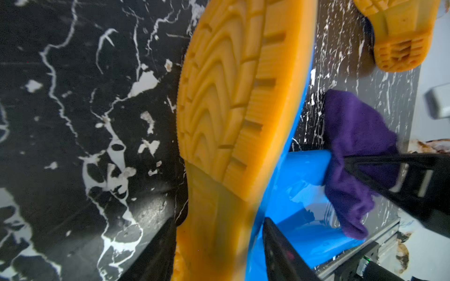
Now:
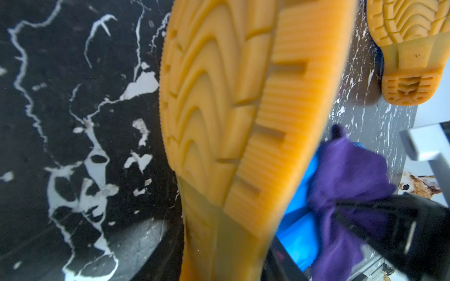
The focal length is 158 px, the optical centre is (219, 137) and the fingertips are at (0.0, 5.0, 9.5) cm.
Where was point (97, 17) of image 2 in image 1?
[102, 32]
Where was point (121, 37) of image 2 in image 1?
[123, 45]
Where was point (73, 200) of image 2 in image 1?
[102, 182]
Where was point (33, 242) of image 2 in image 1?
[77, 215]
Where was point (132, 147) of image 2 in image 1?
[142, 136]
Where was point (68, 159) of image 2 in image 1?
[95, 149]
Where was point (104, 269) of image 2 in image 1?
[133, 236]
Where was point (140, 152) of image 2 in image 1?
[150, 139]
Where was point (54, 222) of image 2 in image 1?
[91, 199]
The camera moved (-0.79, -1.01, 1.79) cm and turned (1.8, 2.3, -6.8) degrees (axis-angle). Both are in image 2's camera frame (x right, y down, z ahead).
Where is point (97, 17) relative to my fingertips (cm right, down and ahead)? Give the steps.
In image 1: (102, 32)
Lens distortion: small, but non-square pixels can throw off triangulation
Depth ~ 7.8 cm
Right of the camera ~ -6.1 cm
Down from the camera ~ -5.6 cm
Offset = (right, down, depth) - fingertips = (-6.1, -5.6, 7.8) - (0.0, 5.0, 9.5) = (-6.1, -10.6, -1.7) cm
Between the fingers? no
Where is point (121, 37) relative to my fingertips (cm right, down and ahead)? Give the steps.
In image 1: (123, 45)
Lens distortion: small
Without the rotation = (123, 45) rotated by (-1.8, -2.3, 6.8) degrees = (128, 38)
Disparity in x = 128 - 121 = 7 px, too small to triangulate
Depth ~ 8.4 cm
Right of the camera ~ -5.3 cm
Down from the camera ~ -5.1 cm
Offset = (right, down, depth) - fingertips = (-5.3, -5.1, 8.4) - (0.0, 5.0, 9.5) = (-5.3, -10.1, -1.1) cm
Between the fingers? no
